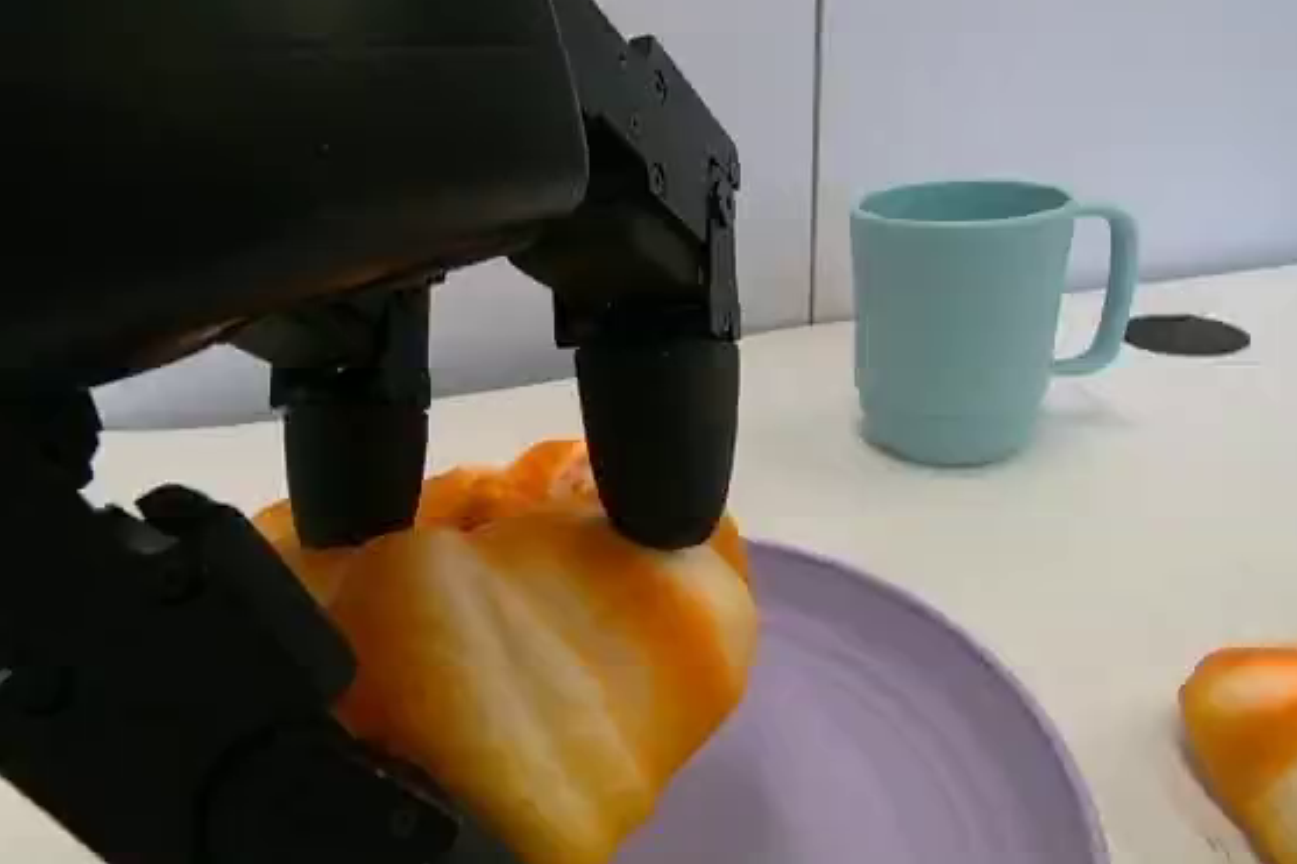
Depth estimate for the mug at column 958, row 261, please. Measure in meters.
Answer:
0.303 m.
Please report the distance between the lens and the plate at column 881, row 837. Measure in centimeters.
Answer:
19.8 cm.
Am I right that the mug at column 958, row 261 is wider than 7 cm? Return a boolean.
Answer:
True
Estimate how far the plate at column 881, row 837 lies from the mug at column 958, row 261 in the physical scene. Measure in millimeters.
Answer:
189 mm.
